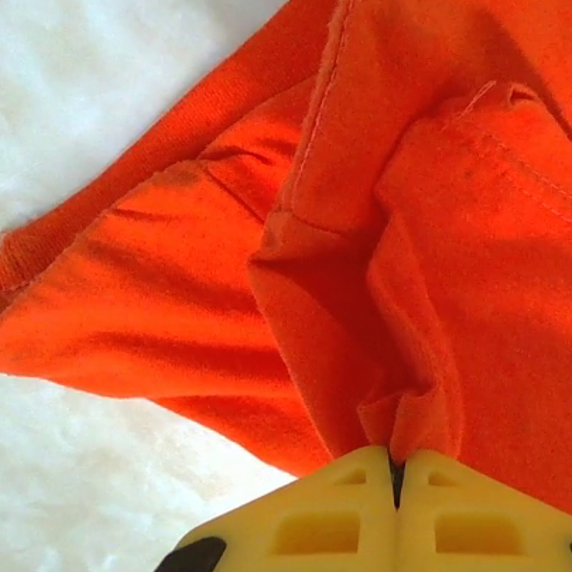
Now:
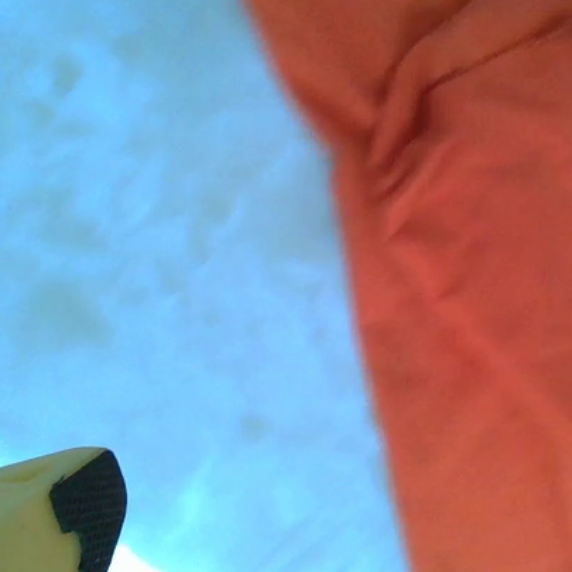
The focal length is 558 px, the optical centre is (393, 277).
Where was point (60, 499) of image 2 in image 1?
on the gripper
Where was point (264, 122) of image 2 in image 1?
out of view
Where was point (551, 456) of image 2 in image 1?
out of view
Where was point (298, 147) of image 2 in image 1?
out of view
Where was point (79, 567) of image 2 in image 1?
on the gripper
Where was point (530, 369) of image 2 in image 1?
out of view
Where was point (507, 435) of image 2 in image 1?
out of view
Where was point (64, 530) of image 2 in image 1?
on the gripper
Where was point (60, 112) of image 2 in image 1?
out of view
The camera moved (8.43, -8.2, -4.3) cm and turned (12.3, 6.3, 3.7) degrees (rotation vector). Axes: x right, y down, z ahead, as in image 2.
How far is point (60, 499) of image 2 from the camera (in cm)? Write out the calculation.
In image 1: it moves with the camera, so can't triangulate
Depth ≈ 7.8 cm
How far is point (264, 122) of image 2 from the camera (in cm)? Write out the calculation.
In image 1: out of view, so can't triangulate
Depth ≈ 21.3 cm
